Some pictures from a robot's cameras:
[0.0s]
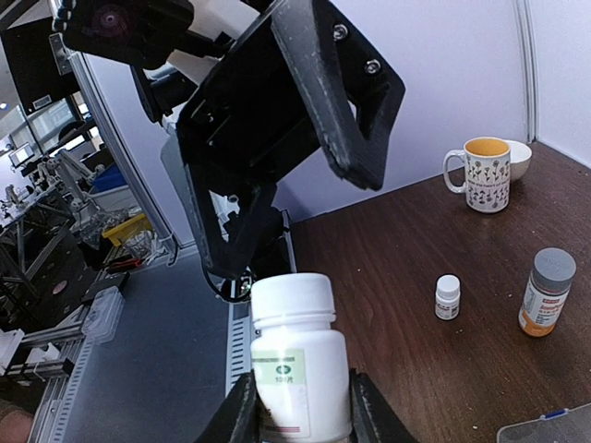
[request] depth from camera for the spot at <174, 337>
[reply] 495 mm
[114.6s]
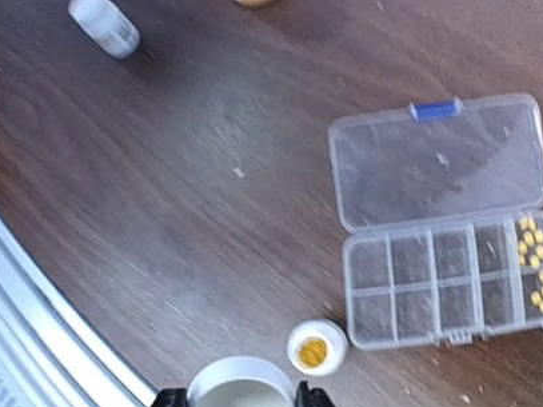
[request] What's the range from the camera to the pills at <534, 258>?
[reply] 235 mm
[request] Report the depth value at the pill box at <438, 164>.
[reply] 264 mm
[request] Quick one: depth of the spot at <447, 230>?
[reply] 251 mm
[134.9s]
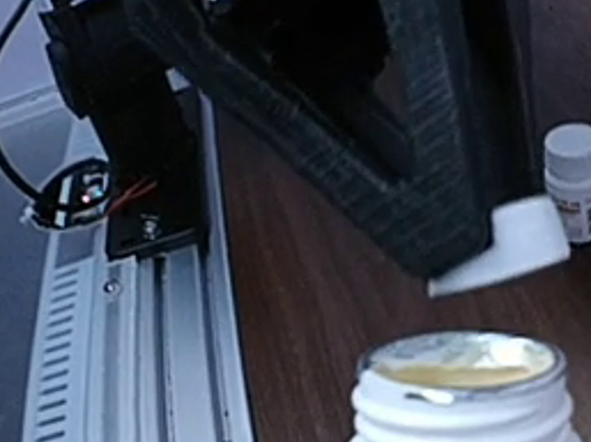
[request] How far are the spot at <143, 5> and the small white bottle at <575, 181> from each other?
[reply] 283 mm
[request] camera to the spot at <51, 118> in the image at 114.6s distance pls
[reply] 362 mm
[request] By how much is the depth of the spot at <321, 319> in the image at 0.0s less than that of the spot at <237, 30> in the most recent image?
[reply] 60 mm
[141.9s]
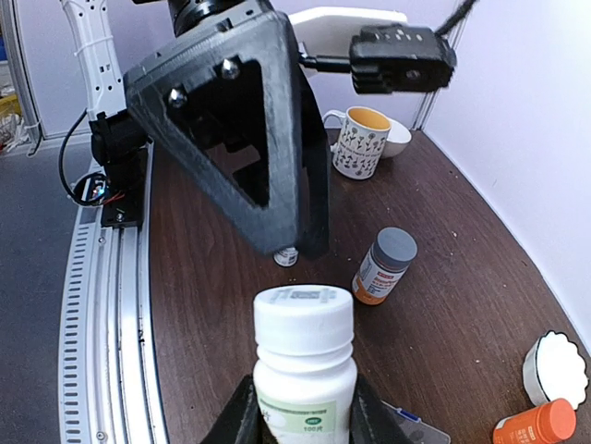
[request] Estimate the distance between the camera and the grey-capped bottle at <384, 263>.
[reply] 350 mm
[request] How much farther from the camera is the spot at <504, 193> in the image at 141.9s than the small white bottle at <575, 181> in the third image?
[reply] 256 mm
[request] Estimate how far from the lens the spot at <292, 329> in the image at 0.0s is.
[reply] 82 mm
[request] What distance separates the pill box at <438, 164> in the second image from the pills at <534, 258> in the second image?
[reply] 82 mm
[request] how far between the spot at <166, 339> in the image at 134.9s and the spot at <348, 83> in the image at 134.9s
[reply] 290 mm
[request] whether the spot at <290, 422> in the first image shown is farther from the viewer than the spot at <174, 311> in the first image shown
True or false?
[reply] false
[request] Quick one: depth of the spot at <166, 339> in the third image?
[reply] 428 mm
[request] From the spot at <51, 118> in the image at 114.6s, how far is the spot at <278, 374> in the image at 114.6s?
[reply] 349 mm
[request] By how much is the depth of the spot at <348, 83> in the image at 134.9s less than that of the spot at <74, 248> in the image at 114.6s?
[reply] 159 mm
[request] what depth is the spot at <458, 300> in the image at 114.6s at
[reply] 241 mm
